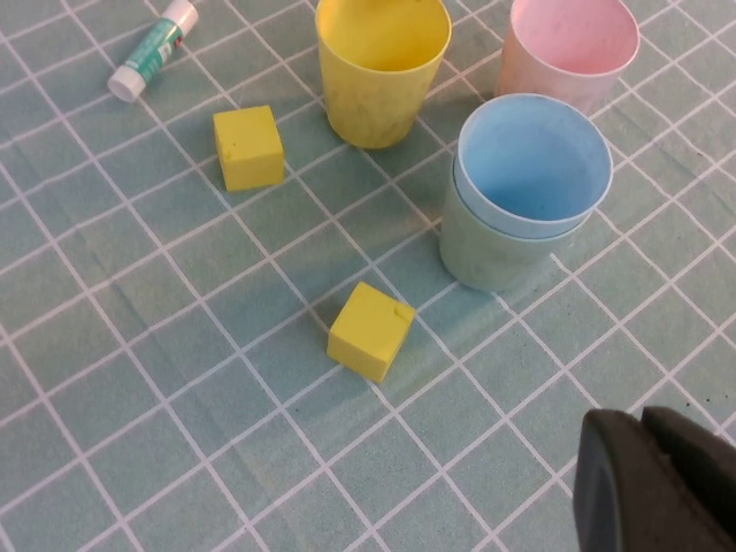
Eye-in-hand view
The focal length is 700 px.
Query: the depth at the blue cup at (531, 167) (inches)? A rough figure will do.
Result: The blue cup at (531, 167) sits about 16 in away.
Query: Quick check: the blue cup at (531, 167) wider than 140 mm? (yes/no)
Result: No
